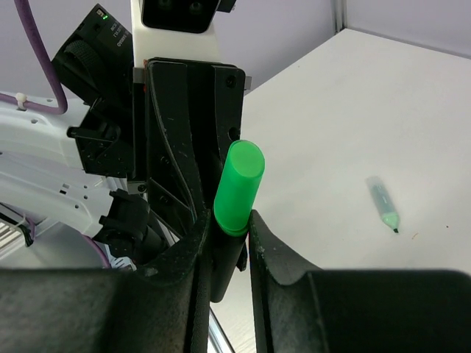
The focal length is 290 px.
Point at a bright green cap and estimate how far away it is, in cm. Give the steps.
Pixel: (244, 167)
Opposite edges: (220, 183), (256, 193)
Apparent size = √((256 - 220)² + (193 - 183)²) = 37 px
True size ≈ 1.5 cm
Depth = focal length × true size / apparent size = 290 × 1.5 / 37 = 11.8 cm
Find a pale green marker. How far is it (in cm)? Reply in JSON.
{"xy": [388, 213], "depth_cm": 43.5}
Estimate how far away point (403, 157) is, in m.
0.497
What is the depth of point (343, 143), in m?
0.559
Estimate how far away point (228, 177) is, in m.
0.113
